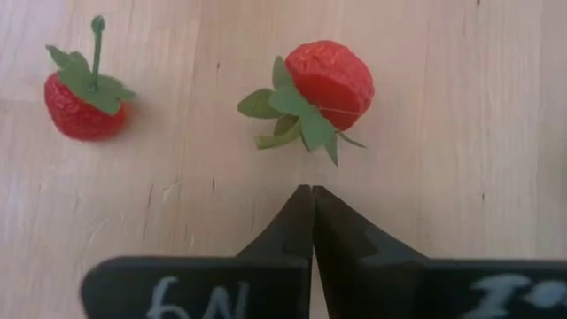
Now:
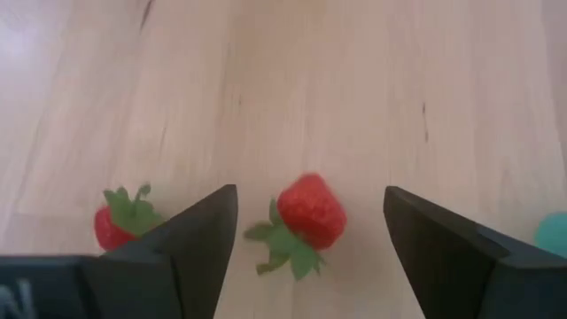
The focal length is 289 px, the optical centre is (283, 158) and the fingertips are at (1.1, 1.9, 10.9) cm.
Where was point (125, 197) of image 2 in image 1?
[81, 62]
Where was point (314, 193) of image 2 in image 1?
[334, 53]
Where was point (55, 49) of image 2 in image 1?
out of view
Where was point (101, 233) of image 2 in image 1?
[55, 108]
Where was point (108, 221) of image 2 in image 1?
[61, 90]
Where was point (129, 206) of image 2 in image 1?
[89, 74]
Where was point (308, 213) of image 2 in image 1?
[326, 69]
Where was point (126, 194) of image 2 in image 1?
[82, 59]
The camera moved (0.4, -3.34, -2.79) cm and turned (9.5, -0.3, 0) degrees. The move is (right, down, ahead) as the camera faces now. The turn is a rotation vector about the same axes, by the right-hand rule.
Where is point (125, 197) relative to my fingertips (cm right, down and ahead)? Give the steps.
In image 1: (81, 62)
Lens distortion: small
With the camera's turn undone = (81, 62) rotated by (-9.5, 0.3, 0) degrees = (91, 113)
Parallax in y = 113 - 197 = -84 px
Pixels from centre = 113 - 158 = -45 px
Depth = (focal length * move down - pixels from centre * move ahead) / parallax = (289 * (-3.34) - (-45) * (-2.79)) / (-84) = (-965.26 - 125.55) / (-84) = -1090.81 / (-84) = 13.0 cm
Right of the camera = (x - centre x) * depth / focal length = (125 - 283) * 13.0 / 289 = -7.1 cm
Down from the camera = (y - centre y) * depth / focal length = (197 - 158) * 13.0 / 289 = 1.8 cm
Offset = (right, down, depth) - fingertips = (-7.1, 1.8, 13.0) - (1.1, 1.9, 10.9) = (-8.2, -0.1, 2.1) cm
Between the fingers? no
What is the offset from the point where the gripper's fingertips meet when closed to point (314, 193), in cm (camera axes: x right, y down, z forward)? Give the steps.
In image 1: (334, 53)
Lens distortion: small
With the camera's turn undone = (334, 53) rotated by (-9.5, 0.3, 0) degrees = (333, 105)
Parallax in y = 105 - 193 = -88 px
Pixels from centre = 105 - 158 = -53 px
Depth = (focal length * move down - pixels from centre * move ahead) / parallax = (289 * (-3.34) - (-53) * (-2.79)) / (-88) = (-965.26 - 147.87) / (-88) = -1113.13 / (-88) = 12.6 cm
Right of the camera = (x - centre x) * depth / focal length = (314 - 283) * 12.6 / 289 = 1.4 cm
Down from the camera = (y - centre y) * depth / focal length = (193 - 158) * 12.6 / 289 = 1.5 cm
Offset = (right, down, depth) - fingertips = (1.4, 1.5, 12.6) - (1.1, 1.9, 10.9) = (0.3, -0.4, 1.7) cm
Between the fingers? no
